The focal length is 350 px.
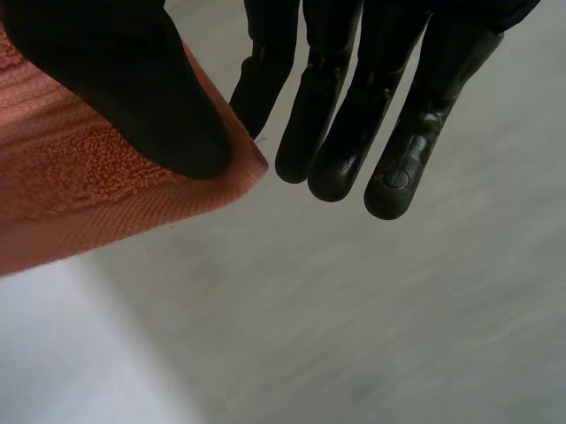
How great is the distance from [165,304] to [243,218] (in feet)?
0.622

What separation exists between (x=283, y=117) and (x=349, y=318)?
0.340 m

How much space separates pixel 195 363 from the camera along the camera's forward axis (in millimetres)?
572

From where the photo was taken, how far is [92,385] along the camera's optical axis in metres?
0.435

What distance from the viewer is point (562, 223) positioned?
0.559 m

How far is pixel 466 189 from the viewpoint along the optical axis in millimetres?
556

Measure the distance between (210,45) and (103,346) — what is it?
478 mm

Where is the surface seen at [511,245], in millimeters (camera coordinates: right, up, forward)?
(376, -59, 561)

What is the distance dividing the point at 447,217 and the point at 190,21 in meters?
0.510

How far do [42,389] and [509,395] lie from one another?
2.236 feet

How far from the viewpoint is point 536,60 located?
544 millimetres

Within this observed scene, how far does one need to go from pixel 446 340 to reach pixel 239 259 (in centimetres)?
36.6

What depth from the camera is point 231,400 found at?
1.889 feet

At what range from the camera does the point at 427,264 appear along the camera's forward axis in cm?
56.3

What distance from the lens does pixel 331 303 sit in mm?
566

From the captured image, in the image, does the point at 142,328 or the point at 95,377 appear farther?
the point at 142,328

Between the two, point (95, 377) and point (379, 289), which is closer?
point (95, 377)

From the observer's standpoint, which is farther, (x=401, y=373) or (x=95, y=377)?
(x=401, y=373)

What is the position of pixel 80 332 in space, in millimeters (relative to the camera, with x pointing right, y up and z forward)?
(-273, -169, 472)

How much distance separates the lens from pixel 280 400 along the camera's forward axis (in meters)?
0.576

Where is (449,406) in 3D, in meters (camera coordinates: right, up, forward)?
(0.284, -0.331, 0.578)
